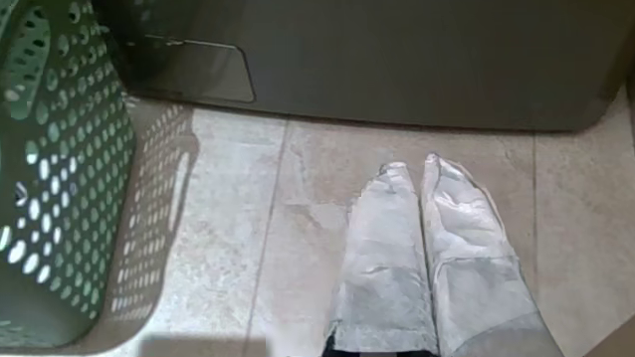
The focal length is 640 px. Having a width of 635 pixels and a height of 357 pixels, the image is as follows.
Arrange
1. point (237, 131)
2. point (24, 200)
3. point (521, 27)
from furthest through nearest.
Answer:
point (237, 131)
point (521, 27)
point (24, 200)

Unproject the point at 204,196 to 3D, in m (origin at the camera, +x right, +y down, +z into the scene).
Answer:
(-0.142, 0.024, 0.831)

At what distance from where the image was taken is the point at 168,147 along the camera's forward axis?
2.852ft

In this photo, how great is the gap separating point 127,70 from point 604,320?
0.665 metres

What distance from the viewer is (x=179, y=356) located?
0.733 metres

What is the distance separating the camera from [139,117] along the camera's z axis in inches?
35.22

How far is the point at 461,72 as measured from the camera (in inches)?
28.88

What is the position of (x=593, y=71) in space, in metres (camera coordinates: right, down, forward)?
(0.312, -0.121, 0.707)

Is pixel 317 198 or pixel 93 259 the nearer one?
pixel 93 259

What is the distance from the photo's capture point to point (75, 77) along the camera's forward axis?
2.119 ft

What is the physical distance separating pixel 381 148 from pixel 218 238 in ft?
0.791

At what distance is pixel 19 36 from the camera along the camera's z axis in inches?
21.51

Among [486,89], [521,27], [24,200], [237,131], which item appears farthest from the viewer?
[237,131]

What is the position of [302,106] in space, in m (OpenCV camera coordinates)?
(-0.018, -0.092, 0.838)

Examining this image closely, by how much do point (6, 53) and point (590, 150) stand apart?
679 millimetres

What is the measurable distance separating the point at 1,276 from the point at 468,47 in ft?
1.646

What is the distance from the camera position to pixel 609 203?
788 millimetres

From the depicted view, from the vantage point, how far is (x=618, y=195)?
79.3 centimetres

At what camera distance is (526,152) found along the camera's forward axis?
831 millimetres

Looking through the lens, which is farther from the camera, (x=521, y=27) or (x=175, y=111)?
(x=175, y=111)

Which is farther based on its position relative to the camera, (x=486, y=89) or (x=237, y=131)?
(x=237, y=131)

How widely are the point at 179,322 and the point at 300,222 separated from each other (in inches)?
7.34

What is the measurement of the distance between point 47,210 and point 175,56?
0.909ft
